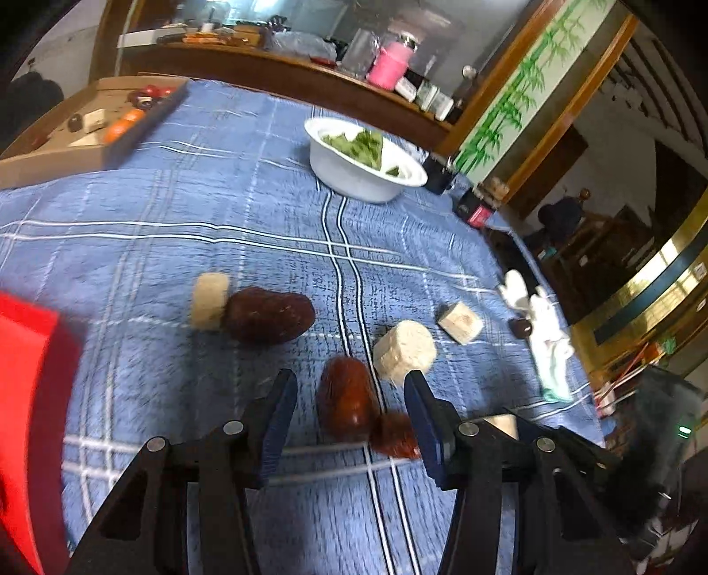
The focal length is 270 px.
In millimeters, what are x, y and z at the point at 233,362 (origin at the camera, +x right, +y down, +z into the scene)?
(-61, 30, 132)

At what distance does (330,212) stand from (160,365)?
19.0 cm

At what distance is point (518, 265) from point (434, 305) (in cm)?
21.7

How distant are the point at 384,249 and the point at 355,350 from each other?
0.110 m

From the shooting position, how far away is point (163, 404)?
0.103 metres

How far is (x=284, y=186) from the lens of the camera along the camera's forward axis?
0.780 feet

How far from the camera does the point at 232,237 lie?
0.584 feet

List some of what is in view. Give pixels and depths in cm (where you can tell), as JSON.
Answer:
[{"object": "cardboard box", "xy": [67, 132]}, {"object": "cube-shaped pale chunk", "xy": [460, 322], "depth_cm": 20.0}, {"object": "reddish-brown date", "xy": [346, 398], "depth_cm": 12.4}, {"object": "red tray", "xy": [27, 398]}, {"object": "darker date", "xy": [268, 314], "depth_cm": 13.3}]

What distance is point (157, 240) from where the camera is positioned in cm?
14.9

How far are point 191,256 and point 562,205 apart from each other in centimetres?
310.4

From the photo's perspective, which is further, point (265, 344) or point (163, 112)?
point (163, 112)

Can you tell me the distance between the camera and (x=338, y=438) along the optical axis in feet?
0.416

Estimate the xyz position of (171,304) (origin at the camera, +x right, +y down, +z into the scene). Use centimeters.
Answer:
(-10.2, 0.0, 13.2)

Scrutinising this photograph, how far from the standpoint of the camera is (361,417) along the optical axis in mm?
121

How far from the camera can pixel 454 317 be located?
20.2cm

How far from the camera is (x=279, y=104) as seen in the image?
36.8cm

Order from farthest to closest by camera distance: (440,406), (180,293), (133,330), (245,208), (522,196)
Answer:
(522,196), (245,208), (180,293), (133,330), (440,406)

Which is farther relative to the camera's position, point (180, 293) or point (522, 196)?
point (522, 196)
